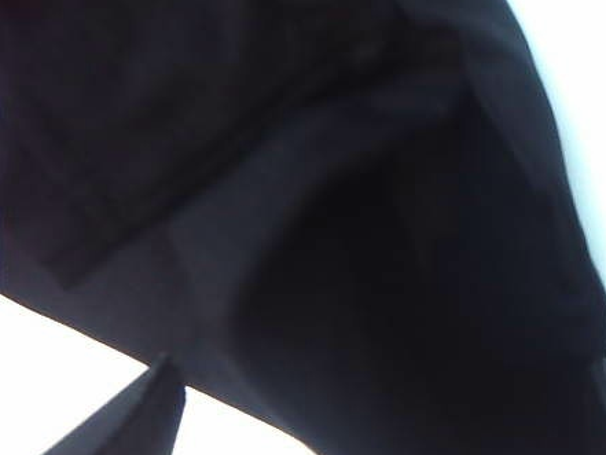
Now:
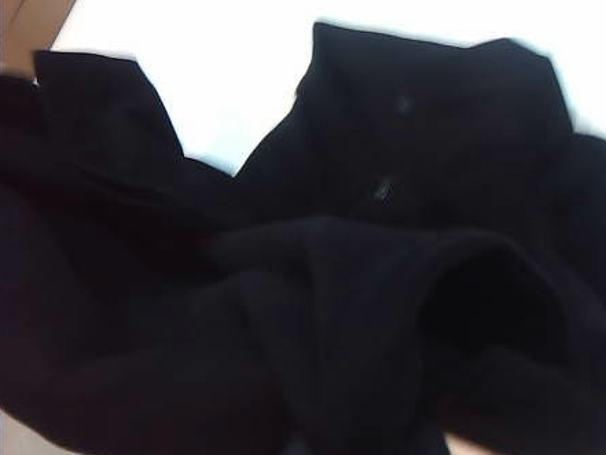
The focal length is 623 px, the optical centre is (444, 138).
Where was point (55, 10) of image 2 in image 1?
out of view
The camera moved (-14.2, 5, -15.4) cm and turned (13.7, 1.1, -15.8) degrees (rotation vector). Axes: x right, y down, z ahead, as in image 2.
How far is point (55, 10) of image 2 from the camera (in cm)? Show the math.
Match in image 1: out of view, so can't triangulate
Depth ≈ 70.3 cm
